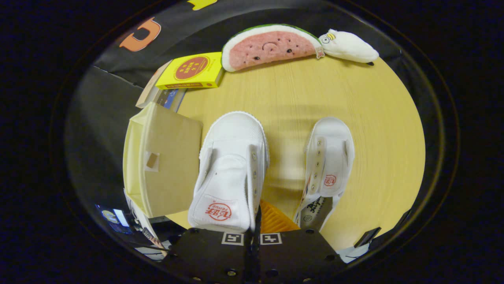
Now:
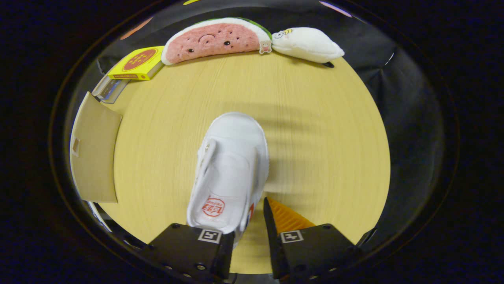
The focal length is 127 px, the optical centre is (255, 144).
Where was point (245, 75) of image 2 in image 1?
[318, 81]
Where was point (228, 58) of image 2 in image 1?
[291, 64]
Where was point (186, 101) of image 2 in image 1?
[278, 106]
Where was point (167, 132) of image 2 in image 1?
[269, 133]
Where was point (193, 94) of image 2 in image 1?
[282, 100]
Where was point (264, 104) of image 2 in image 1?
[342, 107]
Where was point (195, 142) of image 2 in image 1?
[300, 139]
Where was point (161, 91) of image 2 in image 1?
[241, 97]
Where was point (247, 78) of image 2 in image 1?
[321, 84]
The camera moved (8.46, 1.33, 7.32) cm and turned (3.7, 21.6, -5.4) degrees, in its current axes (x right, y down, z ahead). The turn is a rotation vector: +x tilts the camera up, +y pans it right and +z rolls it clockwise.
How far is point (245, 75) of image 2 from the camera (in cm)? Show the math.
Same point in image 1: (318, 81)
Lens distortion: too large to triangulate
Estimated depth ≈ 22.1 cm
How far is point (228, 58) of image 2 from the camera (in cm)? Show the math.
Same point in image 1: (291, 64)
Lens distortion: too large to triangulate
Estimated depth ≈ 24.5 cm
